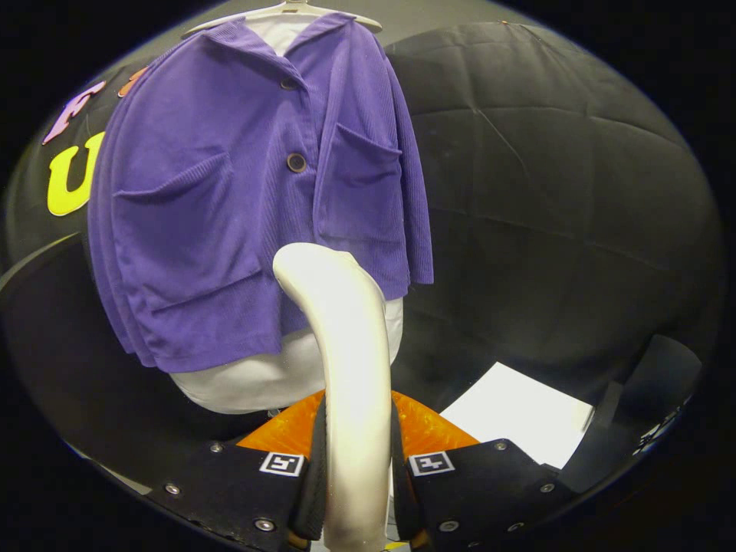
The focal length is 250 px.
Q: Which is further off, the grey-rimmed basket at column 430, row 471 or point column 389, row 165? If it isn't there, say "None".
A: None
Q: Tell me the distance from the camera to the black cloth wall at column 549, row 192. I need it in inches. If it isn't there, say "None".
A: Measured from the camera, the black cloth wall at column 549, row 192 is 17 in away.
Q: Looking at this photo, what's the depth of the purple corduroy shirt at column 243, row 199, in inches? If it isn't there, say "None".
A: The depth of the purple corduroy shirt at column 243, row 199 is 8 in.
